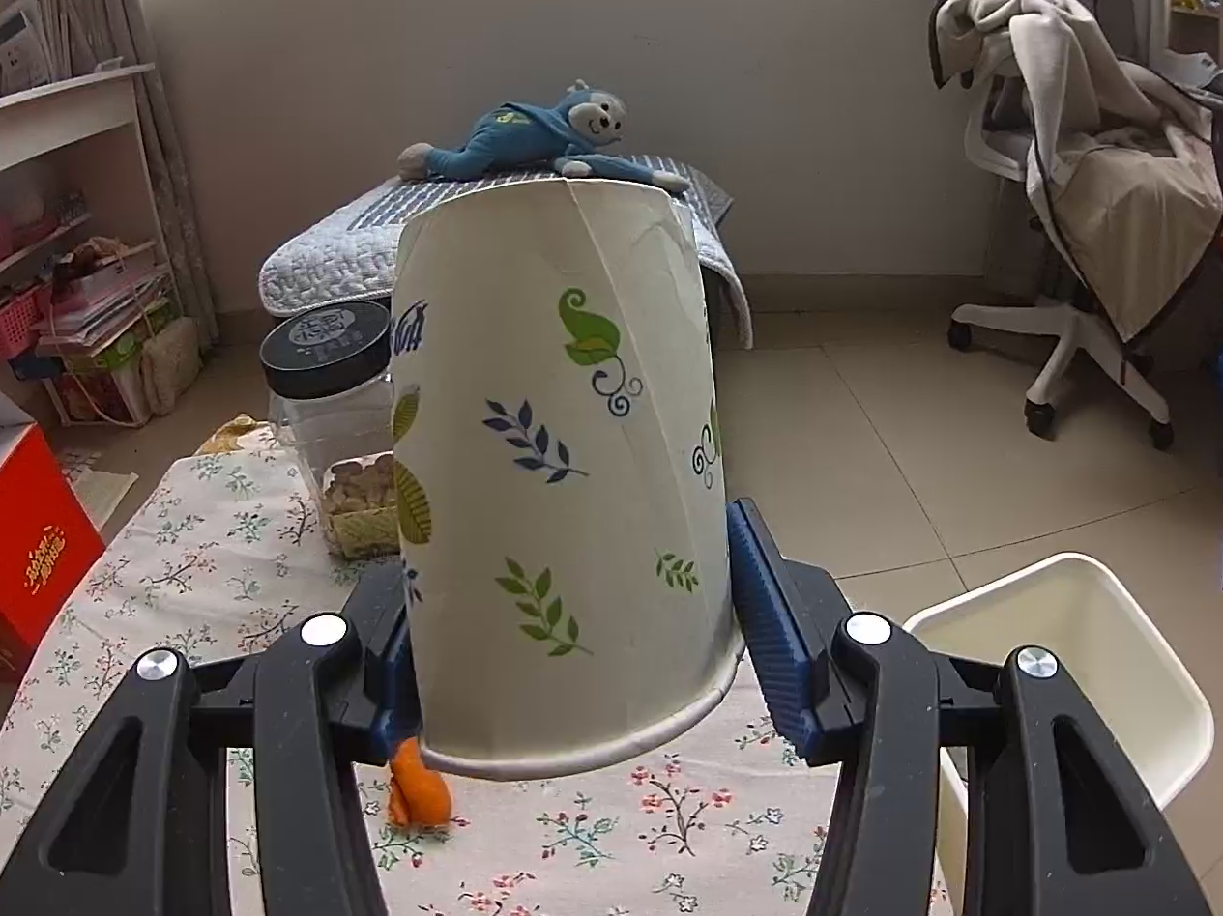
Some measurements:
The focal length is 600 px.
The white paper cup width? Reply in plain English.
It's about 5.1 centimetres across.
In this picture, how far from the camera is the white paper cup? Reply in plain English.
It's 8.0 centimetres away.
